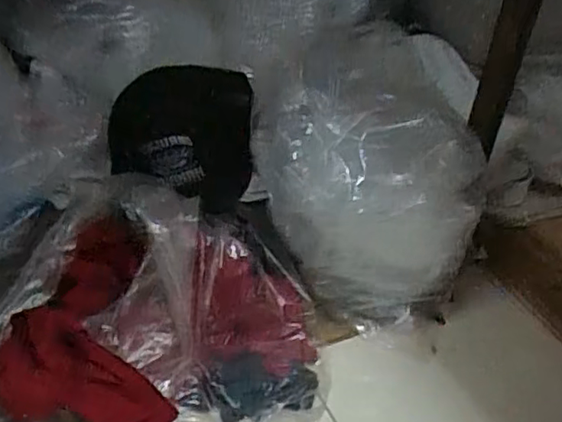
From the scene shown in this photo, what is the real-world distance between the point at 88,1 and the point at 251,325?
0.49 m

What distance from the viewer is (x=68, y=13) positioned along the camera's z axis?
0.85m

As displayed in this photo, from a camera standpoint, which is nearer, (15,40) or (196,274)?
(196,274)

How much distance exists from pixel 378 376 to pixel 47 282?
388 millimetres

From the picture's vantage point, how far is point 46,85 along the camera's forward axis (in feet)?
3.06

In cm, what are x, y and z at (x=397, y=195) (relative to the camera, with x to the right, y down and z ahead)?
(11.7, -1.6, 60.8)

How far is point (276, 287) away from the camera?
26.49 inches

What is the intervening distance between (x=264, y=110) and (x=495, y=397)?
0.44m

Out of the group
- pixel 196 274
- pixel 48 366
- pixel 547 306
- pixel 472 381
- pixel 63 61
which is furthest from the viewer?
pixel 63 61

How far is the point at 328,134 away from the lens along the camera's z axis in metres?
0.61

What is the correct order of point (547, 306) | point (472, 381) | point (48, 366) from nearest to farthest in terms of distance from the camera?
point (48, 366) < point (472, 381) < point (547, 306)

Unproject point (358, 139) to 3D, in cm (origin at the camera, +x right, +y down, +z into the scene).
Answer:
(7.7, -7.1, 60.4)

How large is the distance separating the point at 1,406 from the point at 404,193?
0.44 meters

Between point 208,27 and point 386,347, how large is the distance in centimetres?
64.9

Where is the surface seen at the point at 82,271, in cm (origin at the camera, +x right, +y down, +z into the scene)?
(-21.1, 6.4, 64.3)

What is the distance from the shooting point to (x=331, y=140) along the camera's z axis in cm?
61.2

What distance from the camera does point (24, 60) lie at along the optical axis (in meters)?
0.93

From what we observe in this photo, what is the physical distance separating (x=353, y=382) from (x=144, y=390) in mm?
261

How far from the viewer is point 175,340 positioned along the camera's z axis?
1.984 feet

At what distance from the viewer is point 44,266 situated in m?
0.66

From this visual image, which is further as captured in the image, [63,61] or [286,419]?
[63,61]

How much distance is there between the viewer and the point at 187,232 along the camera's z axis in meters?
0.61
